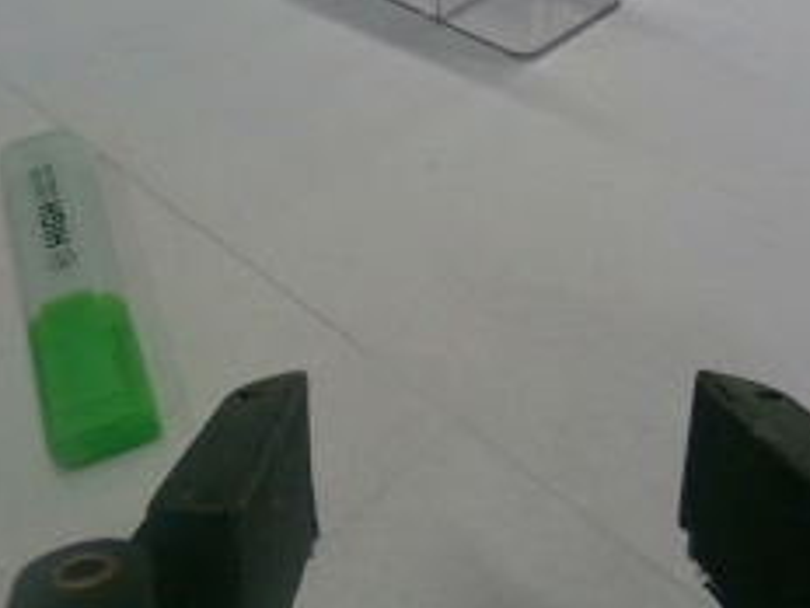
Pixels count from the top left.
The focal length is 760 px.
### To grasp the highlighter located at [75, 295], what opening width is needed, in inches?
1.0 in

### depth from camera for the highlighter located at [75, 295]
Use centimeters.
18.6 cm

